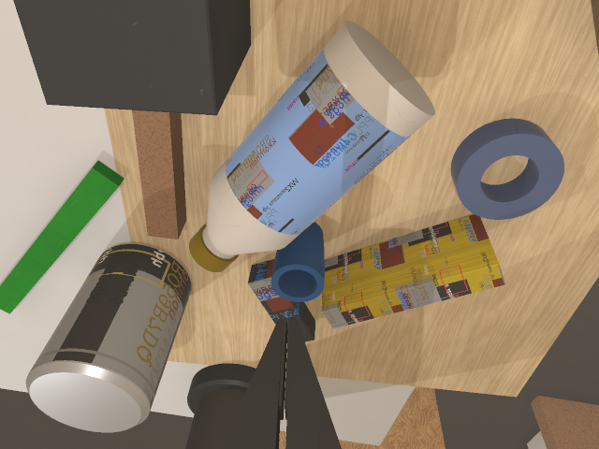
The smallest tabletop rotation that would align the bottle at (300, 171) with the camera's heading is 35 degrees.
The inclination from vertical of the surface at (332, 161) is 86 degrees.
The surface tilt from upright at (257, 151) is 33 degrees.
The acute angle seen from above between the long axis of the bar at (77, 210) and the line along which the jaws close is 44 degrees.
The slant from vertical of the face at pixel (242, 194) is 54 degrees.
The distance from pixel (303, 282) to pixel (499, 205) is 131mm.
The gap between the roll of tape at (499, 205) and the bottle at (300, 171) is 43mm.
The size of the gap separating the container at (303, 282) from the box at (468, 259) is 11mm.
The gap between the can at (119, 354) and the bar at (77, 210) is 22mm.
